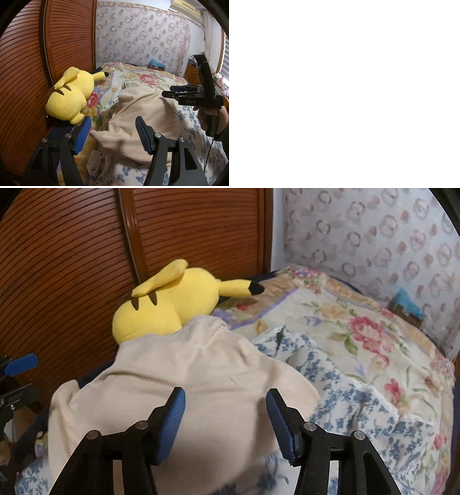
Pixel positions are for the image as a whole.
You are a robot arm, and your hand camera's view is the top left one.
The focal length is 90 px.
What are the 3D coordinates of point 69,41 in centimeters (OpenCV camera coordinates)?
(-33.4, -40.9, 51.5)

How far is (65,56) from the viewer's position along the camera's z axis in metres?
0.53

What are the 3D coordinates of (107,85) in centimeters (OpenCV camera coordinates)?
(-5.4, -8.3, 71.7)

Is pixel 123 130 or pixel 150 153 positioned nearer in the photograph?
pixel 150 153

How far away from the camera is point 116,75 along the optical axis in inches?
37.55

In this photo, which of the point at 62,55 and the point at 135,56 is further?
the point at 135,56

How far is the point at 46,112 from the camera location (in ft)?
1.49

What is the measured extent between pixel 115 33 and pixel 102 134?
1.97 m

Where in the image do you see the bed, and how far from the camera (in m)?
(150,77), 1.052 m

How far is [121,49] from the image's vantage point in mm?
1754

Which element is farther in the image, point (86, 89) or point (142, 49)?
point (142, 49)

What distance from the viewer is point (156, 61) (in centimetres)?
174.3

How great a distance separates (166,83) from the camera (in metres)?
0.97

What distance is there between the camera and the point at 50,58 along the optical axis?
0.39 meters

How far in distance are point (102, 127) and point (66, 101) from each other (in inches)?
8.61

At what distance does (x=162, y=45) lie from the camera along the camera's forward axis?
149.7 centimetres

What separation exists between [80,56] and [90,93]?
431mm

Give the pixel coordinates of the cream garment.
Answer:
[143,114]

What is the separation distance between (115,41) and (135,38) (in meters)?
0.43
